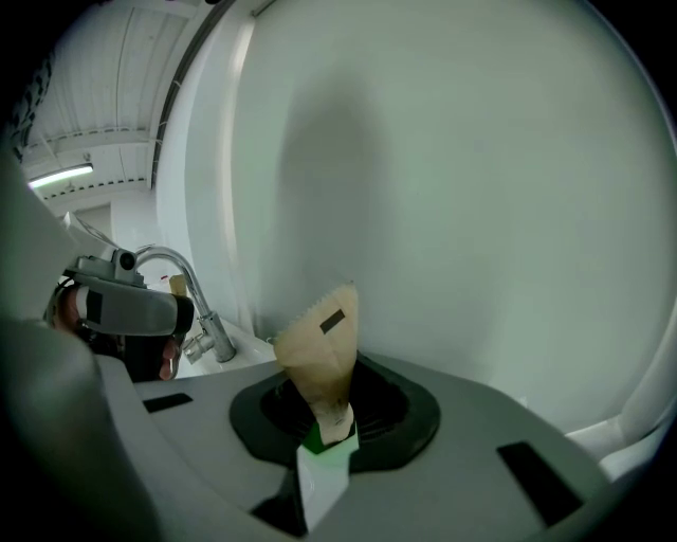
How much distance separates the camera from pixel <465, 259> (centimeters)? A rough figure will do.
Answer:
Approximately 21 cm.
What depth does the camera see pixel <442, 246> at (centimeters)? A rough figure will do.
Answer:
It's 22 cm away.
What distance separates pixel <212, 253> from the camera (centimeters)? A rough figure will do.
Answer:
Roughly 46 cm.
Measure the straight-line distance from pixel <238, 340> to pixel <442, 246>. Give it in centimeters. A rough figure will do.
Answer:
~44 cm
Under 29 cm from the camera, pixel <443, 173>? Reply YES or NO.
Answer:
YES.
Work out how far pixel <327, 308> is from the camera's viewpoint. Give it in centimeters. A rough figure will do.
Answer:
Estimated at 7 cm.
